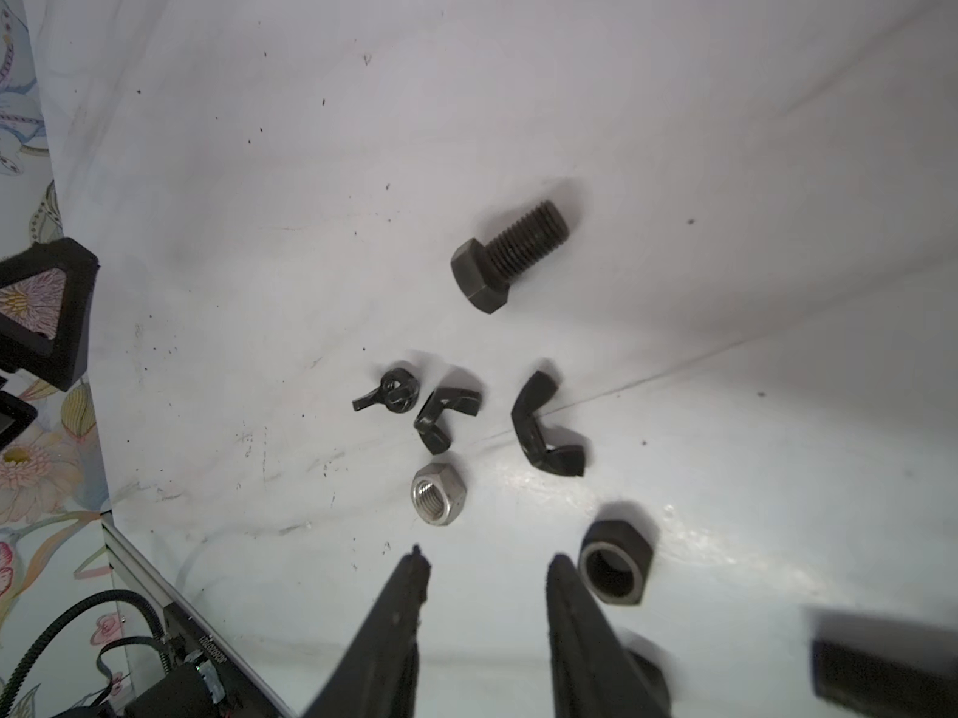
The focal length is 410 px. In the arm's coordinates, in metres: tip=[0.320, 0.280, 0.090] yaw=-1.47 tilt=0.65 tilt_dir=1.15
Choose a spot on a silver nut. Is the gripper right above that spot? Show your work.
Silver nut: pixel (438, 494)
Going straight down, the gripper lands at: (576, 467)
Error right in the image ≈ -0.066 m
Error up in the image ≈ -0.029 m
Image right, in the arm's axes = (cos(yaw), sin(yaw)) = (cos(-1.47), sin(-1.47)) = (0.101, -0.995)
Image up, in the arm's axes = (-sin(yaw), cos(yaw)) = (0.995, 0.101)
Move = error right × image right + error up × image up = -0.066 × (0.101, -0.995) + (-0.029) × (0.995, 0.101) = (-0.036, 0.063) m
New position = tip + move = (0.320, 0.280) + (-0.036, 0.063) = (0.284, 0.343) m
Length of the move = √((-0.036)² + 0.063²) = 0.073 m
Lined up (within 0.02 m)? 0.073 ≥ 0.02, so no
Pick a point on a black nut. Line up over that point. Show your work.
Black nut: pixel (615, 562)
Going straight down, the gripper lands at: (576, 467)
Error right in the image ≈ 0.016 m
Error up in the image ≈ -0.028 m
Image right, in the arm's axes = (cos(yaw), sin(yaw)) = (cos(-1.47), sin(-1.47)) = (0.101, -0.995)
Image up, in the arm's axes = (-sin(yaw), cos(yaw)) = (0.995, 0.101)
Move = error right × image right + error up × image up = 0.016 × (0.101, -0.995) + (-0.028) × (0.995, 0.101) = (-0.026, -0.019) m
New position = tip + move = (0.320, 0.280) + (-0.026, -0.019) = (0.294, 0.261) m
Length of the move = √((-0.026)² + (-0.019)²) = 0.032 m
Already lined up (within 0.02 m)? 0.032 ≥ 0.02, so no
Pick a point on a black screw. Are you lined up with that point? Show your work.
Black screw: pixel (508, 256)
Going straight down, the gripper lands at: (576, 467)
Error right in the image ≈ -0.022 m
Error up in the image ≈ 0.072 m
Image right, in the arm's axes = (cos(yaw), sin(yaw)) = (cos(-1.47), sin(-1.47)) = (0.101, -0.995)
Image up, in the arm's axes = (-sin(yaw), cos(yaw)) = (0.995, 0.101)
Move = error right × image right + error up × image up = -0.022 × (0.101, -0.995) + 0.072 × (0.995, 0.101) = (0.069, 0.029) m
New position = tip + move = (0.320, 0.280) + (0.069, 0.029) = (0.389, 0.309) m
Length of the move = √(0.069² + 0.029²) = 0.075 m
Lined up (within 0.02 m)? 0.075 ≥ 0.02, so no
